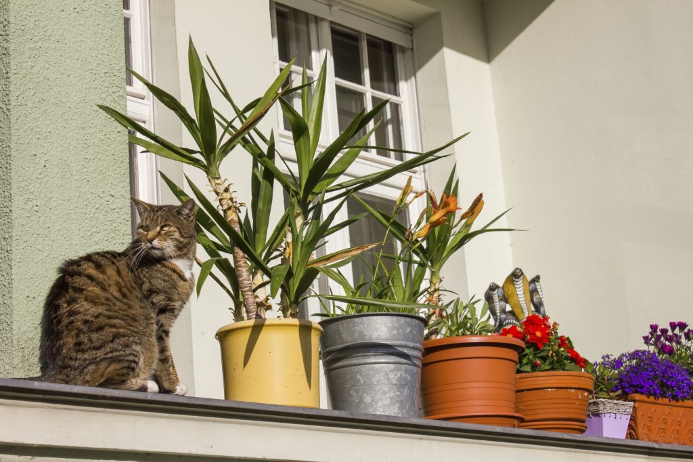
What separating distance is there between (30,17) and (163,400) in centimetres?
116

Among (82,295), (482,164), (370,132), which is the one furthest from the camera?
(482,164)

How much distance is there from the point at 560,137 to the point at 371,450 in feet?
7.70

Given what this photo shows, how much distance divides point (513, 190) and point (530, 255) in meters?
0.32

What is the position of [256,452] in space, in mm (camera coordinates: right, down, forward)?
(-190, 468, 1962)

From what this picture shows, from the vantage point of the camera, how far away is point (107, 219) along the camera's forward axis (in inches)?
96.0

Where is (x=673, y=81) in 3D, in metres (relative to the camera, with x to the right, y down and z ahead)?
(1.33, -0.61, 3.76)

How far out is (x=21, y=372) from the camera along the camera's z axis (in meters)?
2.16

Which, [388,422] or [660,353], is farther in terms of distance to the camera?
[660,353]

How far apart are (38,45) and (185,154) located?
49 cm

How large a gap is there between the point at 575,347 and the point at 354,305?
1.50 meters

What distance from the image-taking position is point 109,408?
177 centimetres

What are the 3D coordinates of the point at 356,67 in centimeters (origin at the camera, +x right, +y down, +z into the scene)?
(5, -74, 419)

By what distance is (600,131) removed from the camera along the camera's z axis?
3979 millimetres

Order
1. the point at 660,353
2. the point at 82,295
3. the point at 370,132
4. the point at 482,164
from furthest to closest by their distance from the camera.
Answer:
the point at 482,164, the point at 660,353, the point at 370,132, the point at 82,295

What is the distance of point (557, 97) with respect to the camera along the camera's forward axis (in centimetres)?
416

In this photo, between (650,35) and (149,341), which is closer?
(149,341)

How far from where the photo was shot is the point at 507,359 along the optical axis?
8.92 ft

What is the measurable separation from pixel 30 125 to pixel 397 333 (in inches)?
42.7

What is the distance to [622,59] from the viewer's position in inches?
155

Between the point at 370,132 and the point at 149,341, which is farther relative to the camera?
the point at 370,132

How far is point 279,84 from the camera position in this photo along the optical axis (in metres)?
2.36

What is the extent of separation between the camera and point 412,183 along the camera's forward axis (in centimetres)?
421
